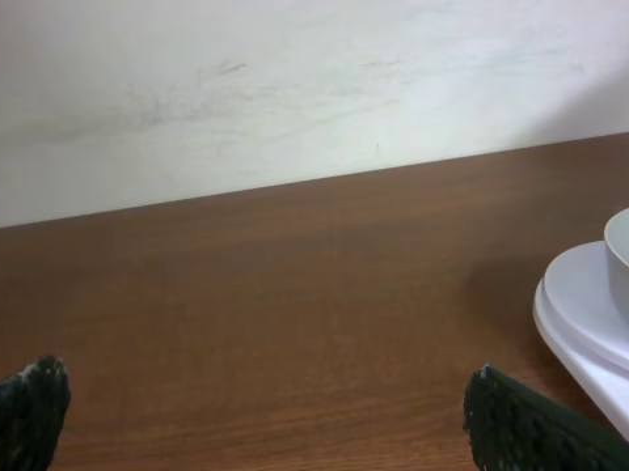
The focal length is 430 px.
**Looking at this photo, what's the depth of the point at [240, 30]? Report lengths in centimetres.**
52.6

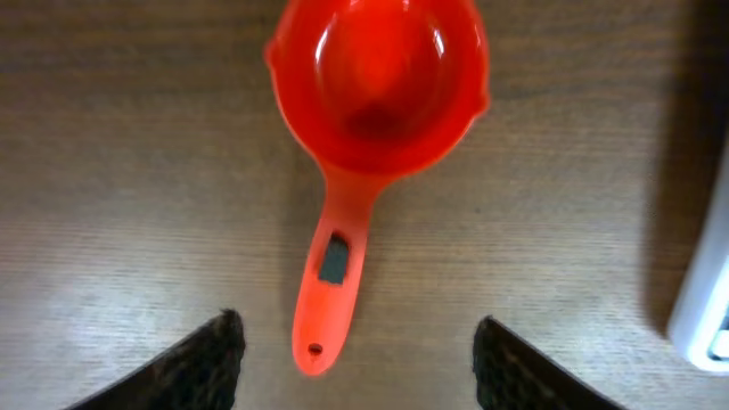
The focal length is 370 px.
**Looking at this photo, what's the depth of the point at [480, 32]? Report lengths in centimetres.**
11.8

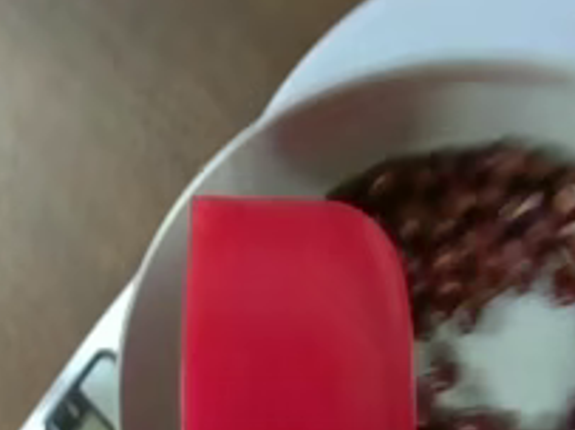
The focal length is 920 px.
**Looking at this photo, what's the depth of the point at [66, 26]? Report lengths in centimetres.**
26.9

